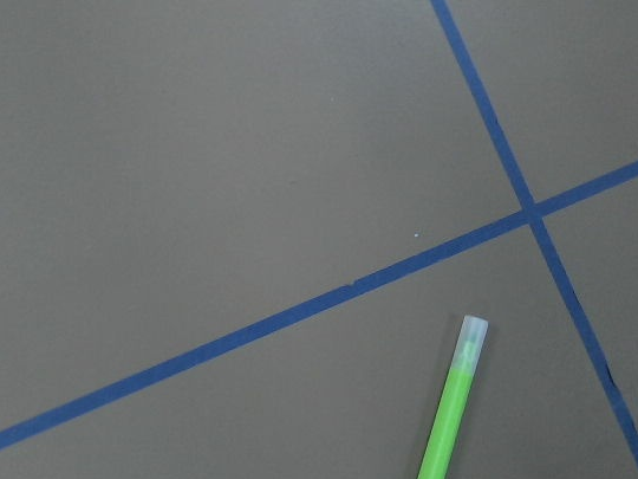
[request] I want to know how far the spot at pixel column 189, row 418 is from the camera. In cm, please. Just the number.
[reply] 33.6
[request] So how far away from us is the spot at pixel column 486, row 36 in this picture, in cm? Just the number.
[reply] 39.2
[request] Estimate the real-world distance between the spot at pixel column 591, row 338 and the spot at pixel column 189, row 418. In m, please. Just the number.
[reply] 0.270
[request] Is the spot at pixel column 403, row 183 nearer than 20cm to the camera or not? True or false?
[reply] False.
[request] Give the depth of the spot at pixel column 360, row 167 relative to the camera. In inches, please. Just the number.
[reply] 14.5
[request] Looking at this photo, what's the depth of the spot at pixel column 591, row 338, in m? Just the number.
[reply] 0.374
